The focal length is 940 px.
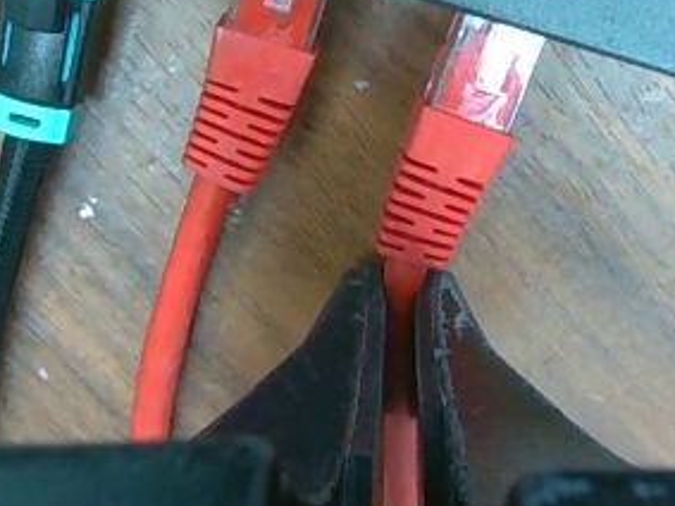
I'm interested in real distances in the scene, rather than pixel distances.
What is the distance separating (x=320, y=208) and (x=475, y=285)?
2.8 cm

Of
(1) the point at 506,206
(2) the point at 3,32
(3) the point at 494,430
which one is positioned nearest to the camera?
(3) the point at 494,430

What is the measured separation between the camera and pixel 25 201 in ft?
0.462

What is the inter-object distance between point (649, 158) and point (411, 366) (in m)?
0.049

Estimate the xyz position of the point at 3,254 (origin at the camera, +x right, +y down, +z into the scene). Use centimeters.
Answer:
(-4.9, 0.0, 14.4)

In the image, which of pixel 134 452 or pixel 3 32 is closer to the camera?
pixel 134 452

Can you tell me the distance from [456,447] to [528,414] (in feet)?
0.039

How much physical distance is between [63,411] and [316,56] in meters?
0.078

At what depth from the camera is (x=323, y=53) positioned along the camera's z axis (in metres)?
0.138

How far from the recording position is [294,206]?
147 millimetres

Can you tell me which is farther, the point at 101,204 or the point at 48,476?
the point at 101,204

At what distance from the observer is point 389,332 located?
0.137 m

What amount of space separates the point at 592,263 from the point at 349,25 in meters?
0.055

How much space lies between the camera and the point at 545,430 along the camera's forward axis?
0.087 meters

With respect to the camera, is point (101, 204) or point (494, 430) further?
point (101, 204)

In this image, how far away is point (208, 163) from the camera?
0.430ft

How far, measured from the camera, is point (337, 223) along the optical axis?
14.8 cm

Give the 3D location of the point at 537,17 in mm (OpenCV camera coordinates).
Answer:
(23, -27, 106)

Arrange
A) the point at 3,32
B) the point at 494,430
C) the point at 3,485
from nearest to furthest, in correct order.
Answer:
1. the point at 3,485
2. the point at 494,430
3. the point at 3,32

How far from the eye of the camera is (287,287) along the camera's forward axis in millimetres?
153

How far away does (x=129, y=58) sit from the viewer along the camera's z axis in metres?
0.138

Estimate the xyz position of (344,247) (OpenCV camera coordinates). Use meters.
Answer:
(0.001, -0.001, 0.150)

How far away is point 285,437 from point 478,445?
0.056ft
